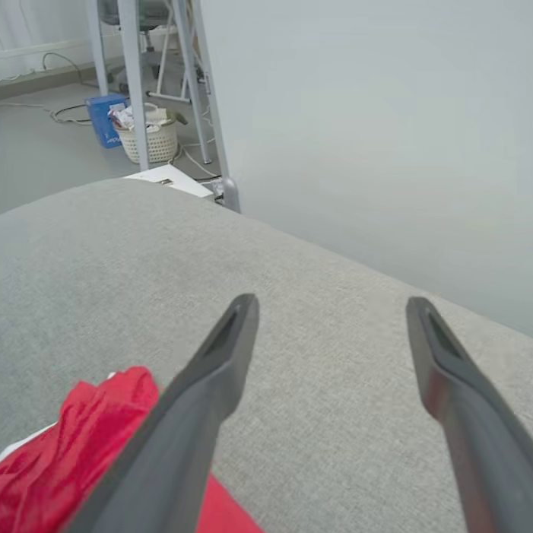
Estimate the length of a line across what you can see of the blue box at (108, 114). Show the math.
True size ~ 22.6 cm
Edges: (105, 95), (114, 147)
Apparent size = sqrt((114 - 105)**2 + (147 - 95)**2) = 53 px
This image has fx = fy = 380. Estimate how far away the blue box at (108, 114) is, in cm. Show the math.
Depth = focal length * true size / apparent size = 380 * 22.6 / 53 = 162.0 cm
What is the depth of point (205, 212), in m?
0.523
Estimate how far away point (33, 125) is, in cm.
208.5
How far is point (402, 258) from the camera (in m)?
0.631
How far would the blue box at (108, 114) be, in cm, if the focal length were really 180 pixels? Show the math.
Depth = focal length * true size / apparent size = 180 * 22.6 / 53 = 76.8 cm
